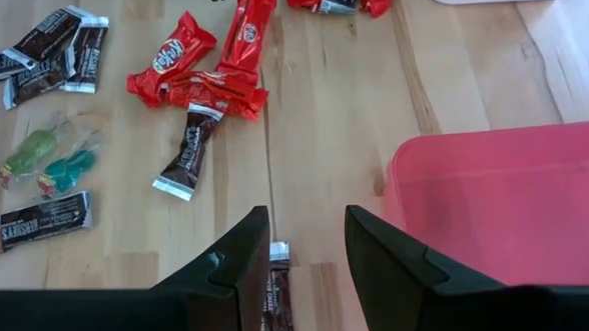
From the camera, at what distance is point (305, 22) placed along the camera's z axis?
0.29m

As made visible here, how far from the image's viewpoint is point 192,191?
0.800 feet

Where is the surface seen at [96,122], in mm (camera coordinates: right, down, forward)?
(-170, -37, 273)

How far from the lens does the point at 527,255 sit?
0.23 meters

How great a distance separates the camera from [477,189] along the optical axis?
241 mm

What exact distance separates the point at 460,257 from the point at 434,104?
4.66 inches

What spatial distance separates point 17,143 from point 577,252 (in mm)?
442

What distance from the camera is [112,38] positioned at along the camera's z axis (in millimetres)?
298

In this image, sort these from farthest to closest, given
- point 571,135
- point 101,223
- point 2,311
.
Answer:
point 101,223 → point 571,135 → point 2,311

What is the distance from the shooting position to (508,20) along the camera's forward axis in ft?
0.93

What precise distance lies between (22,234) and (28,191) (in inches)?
1.44

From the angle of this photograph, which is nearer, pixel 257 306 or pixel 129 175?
pixel 257 306

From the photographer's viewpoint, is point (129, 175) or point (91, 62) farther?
point (91, 62)

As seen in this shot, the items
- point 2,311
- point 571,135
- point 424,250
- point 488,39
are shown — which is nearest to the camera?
point 2,311

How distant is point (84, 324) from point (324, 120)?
24.2cm

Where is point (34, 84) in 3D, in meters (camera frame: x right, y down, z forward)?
(-0.226, -0.071, 0.273)

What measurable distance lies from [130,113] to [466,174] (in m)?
0.27

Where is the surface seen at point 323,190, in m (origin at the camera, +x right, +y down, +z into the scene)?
(0.021, 0.019, 0.248)

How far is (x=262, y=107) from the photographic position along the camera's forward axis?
0.886ft

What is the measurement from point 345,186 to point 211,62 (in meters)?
0.16

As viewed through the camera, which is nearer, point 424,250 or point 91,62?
point 424,250

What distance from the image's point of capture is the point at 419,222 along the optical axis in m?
0.24

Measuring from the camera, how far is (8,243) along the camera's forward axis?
23.9cm
